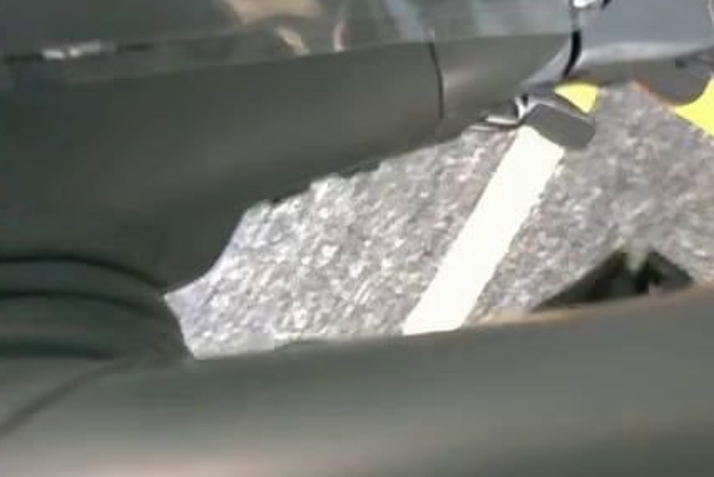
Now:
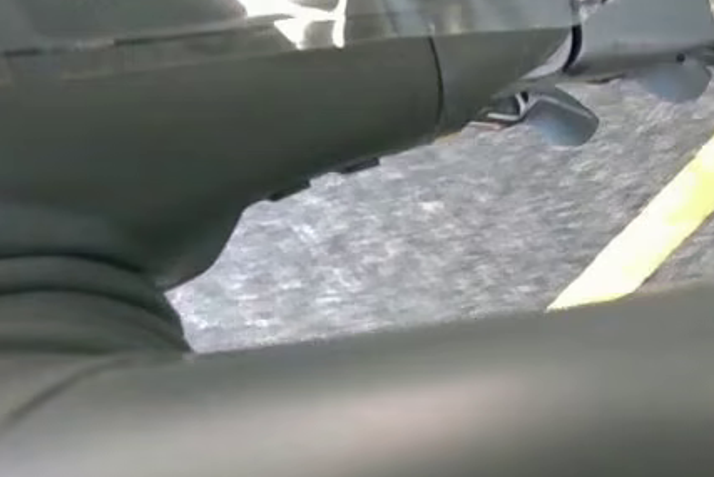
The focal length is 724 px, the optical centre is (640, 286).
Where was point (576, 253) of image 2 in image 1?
[463, 202]
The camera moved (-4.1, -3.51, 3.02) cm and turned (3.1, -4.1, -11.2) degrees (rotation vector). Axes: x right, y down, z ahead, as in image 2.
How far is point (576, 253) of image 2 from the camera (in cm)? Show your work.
In image 1: (463, 202)
Lens distortion: small
Corrected for the turn = (463, 202) rotated by (-3.1, 4.1, 11.2) degrees = (533, 215)
Disparity in x = 533 - 576 = -43 px
Pixels from centre = 533 - 640 = -107 px
Depth = (focal length × move right - pixels from centre × move ahead) / disparity = (724 × (-4.1) - (-107) × 3.02) / (-43) = (-2968.4 - (-323.14)) / (-43) = -2645.26 / (-43) = 61.5 cm
